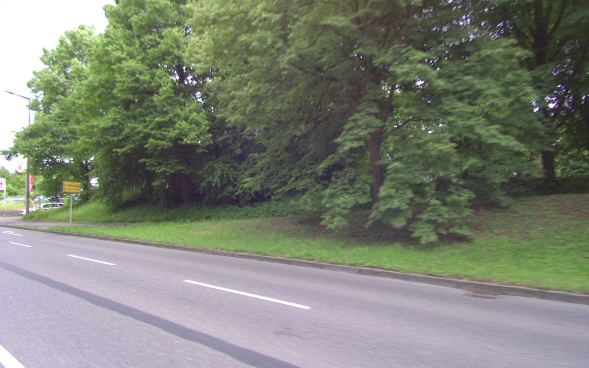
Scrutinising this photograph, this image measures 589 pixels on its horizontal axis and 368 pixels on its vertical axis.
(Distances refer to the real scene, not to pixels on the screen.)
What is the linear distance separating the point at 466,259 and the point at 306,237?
5407mm

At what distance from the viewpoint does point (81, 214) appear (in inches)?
1103

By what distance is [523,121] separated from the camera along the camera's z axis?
36.9 feet

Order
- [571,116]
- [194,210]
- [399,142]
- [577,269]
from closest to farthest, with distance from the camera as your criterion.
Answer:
[577,269] → [399,142] → [571,116] → [194,210]

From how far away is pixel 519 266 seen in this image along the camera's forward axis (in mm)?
7907

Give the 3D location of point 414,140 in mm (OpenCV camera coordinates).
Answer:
(3148, -1095, 10137)

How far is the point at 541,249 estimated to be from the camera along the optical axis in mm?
9121

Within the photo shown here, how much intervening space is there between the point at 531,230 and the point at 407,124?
5090mm

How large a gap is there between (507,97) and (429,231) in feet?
13.4

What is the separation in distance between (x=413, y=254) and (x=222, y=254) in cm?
545

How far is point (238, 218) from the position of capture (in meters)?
18.0

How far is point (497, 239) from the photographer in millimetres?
10002

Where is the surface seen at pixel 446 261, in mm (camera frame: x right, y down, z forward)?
(3306, 1657, 8370)

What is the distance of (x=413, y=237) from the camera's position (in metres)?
11.2

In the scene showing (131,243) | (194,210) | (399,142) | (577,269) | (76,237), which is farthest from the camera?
(194,210)

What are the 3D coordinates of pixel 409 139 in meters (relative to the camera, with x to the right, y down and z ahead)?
(3.31, -1.24, 11.12)

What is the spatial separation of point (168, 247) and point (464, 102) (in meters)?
10.2

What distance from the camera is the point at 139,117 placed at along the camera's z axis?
22858 mm

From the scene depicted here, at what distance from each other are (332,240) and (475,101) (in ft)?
18.0

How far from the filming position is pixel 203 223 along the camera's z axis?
18425mm

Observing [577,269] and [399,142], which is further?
[399,142]

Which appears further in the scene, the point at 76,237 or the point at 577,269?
the point at 76,237

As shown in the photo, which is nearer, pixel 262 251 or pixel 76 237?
pixel 262 251
